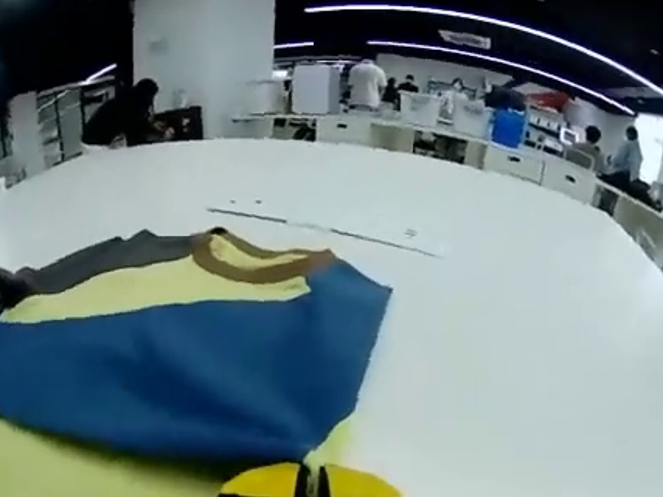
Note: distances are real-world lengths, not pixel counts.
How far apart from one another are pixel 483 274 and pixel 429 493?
0.222 metres

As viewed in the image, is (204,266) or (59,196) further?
(59,196)

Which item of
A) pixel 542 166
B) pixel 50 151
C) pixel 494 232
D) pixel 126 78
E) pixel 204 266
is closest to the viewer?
pixel 204 266

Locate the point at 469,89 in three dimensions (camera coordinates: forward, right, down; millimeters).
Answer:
(5310, 2602, -3116)

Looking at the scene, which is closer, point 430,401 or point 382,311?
point 430,401

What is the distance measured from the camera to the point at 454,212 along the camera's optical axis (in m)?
0.446

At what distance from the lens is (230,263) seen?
0.271 m

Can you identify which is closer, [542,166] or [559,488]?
[559,488]

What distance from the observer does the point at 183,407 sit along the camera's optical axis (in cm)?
13.3

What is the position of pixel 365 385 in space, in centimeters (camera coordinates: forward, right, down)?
(16.6, 1.9, 7.4)

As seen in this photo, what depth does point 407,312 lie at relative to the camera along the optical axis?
228mm

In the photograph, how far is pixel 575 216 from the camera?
1.798ft

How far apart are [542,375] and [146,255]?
1.152ft

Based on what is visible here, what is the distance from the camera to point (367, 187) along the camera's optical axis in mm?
518

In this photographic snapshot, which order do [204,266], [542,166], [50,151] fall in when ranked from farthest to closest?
[50,151]
[542,166]
[204,266]

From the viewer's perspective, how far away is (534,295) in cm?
26.1

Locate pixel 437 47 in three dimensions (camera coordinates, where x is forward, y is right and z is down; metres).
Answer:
(5.162, 2.020, -3.912)

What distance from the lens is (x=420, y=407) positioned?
15.3cm

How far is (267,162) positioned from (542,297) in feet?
1.895

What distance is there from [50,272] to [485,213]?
0.569 m

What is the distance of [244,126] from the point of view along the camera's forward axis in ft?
9.149

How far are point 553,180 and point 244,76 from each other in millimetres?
2637

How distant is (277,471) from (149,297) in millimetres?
193
